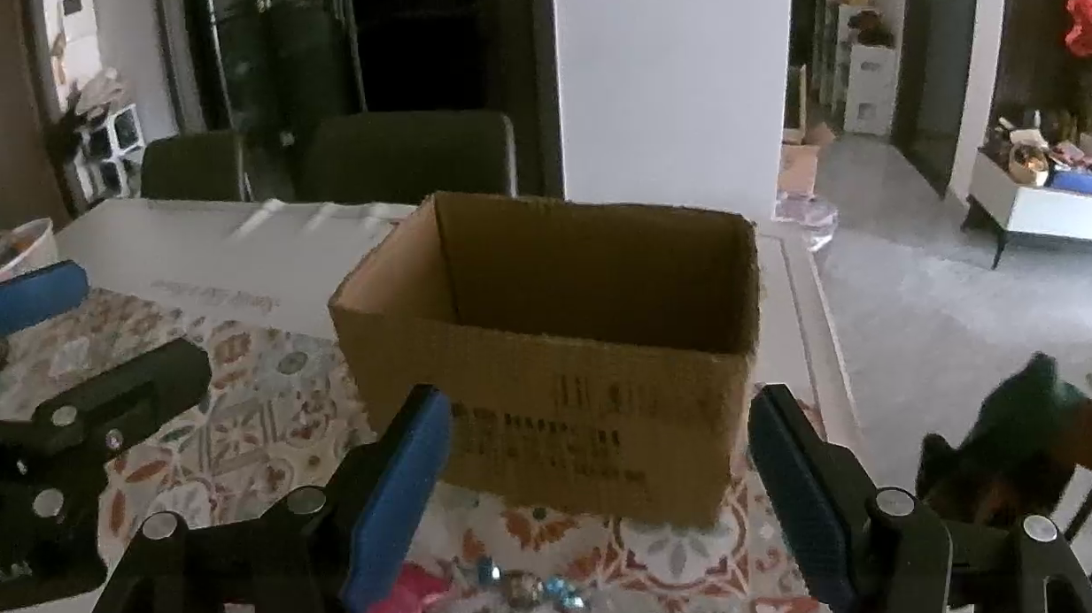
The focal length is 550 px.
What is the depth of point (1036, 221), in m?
1.67
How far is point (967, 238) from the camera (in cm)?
206.2
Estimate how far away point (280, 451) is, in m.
0.36
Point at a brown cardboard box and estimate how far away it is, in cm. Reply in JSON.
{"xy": [539, 295], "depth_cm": 41.8}
